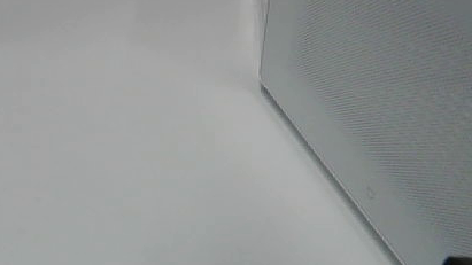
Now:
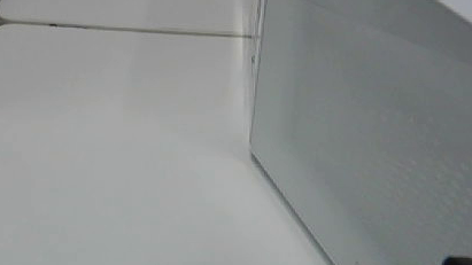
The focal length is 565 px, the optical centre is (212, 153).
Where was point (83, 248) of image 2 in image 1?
[91, 179]
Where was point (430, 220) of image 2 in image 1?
[446, 142]
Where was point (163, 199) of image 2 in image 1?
[171, 131]
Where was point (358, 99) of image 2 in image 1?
[375, 18]
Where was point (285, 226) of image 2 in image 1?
[295, 158]
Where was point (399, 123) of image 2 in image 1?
[417, 41]
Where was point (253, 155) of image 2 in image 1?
[263, 87]
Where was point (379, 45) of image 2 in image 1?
out of view
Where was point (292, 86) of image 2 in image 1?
[304, 11]
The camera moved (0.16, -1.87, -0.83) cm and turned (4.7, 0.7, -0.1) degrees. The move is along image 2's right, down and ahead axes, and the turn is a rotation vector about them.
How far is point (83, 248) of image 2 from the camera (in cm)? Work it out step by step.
In image 1: (91, 179)
Lens distortion: small
Corrected for the turn = (91, 179) rotated by (-4.7, -0.7, 0.1) degrees = (83, 226)
Shift in y = 226 - 248 = -22 px
Pixels from centre = 226 - 153 = 73 px
Depth = (focal length · move down - pixels from centre · move ahead) / shift = (565 · (-1.87) - 73 · (-0.83)) / (-22) = (-1056.55 - (-60.59)) / (-22) = -995.96 / (-22) = 45.3 cm
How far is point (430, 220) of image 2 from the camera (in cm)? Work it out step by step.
In image 1: (446, 142)
Lens distortion: small
Corrected for the turn = (446, 142) rotated by (-4.7, -0.7, 0.1) degrees = (438, 189)
Shift in y = 189 - 220 = -31 px
Pixels from centre = 189 - 153 = 36 px
Depth = (focal length · move down - pixels from centre · move ahead) / shift = (565 · (-1.87) - 36 · (-0.83)) / (-31) = (-1056.55 - (-29.88)) / (-31) = -1026.67 / (-31) = 33.1 cm
